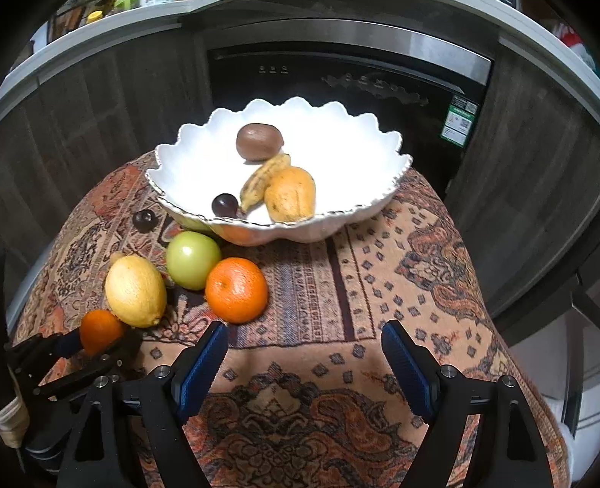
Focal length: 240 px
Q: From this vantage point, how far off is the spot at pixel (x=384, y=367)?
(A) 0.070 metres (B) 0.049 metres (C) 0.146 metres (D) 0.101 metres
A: C
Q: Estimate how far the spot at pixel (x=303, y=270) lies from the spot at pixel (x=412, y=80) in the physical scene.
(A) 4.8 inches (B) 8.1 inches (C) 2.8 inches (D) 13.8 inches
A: D
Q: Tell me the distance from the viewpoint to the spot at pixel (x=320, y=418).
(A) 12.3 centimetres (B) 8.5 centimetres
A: A
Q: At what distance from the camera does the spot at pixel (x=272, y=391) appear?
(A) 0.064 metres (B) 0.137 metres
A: B
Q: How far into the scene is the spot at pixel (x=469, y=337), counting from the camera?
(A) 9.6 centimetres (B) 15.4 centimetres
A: B
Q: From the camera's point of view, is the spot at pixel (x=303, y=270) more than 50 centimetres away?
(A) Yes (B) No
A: B
